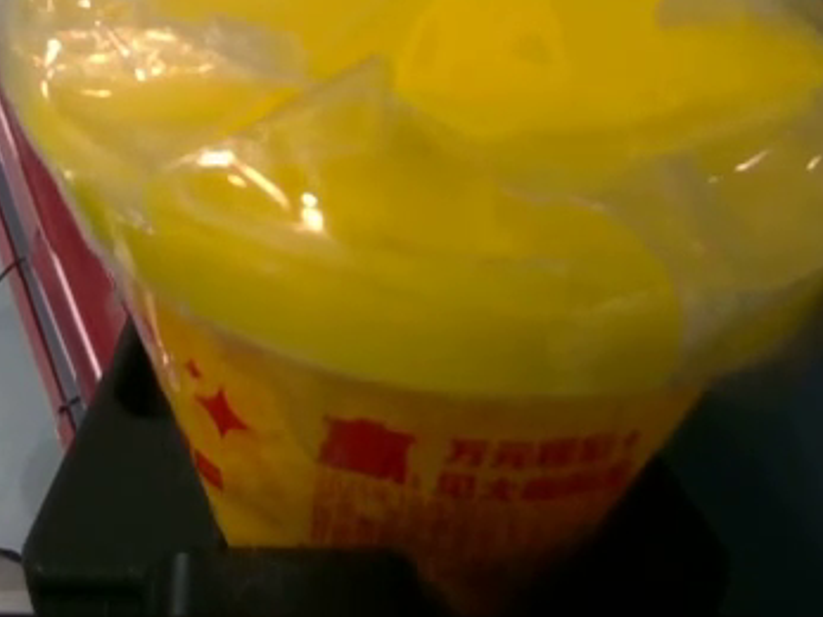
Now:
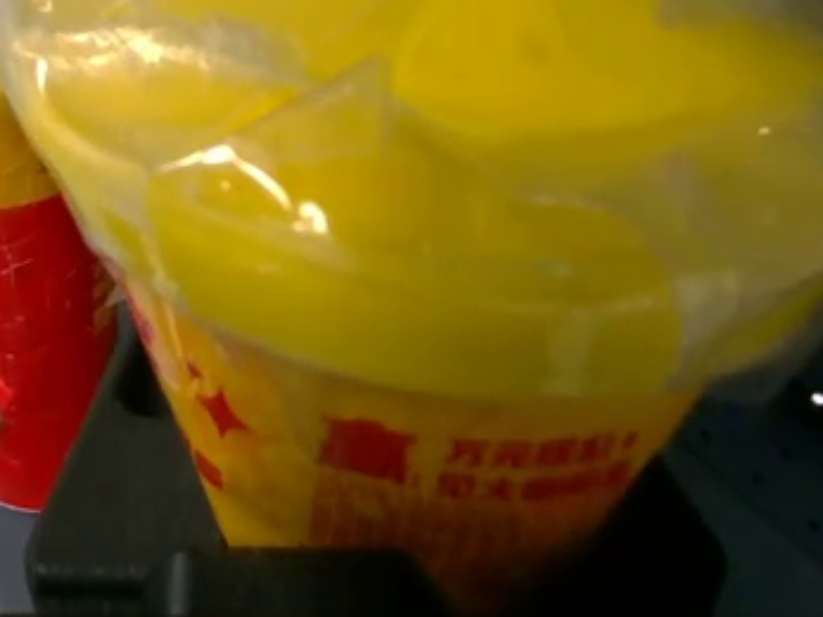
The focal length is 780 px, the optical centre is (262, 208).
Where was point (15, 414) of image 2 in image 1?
hidden
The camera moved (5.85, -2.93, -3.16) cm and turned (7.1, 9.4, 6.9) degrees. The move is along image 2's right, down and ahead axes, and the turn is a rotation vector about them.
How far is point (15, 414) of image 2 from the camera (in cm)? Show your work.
In image 1: hidden, so can't triangulate
Depth ≈ 25.7 cm
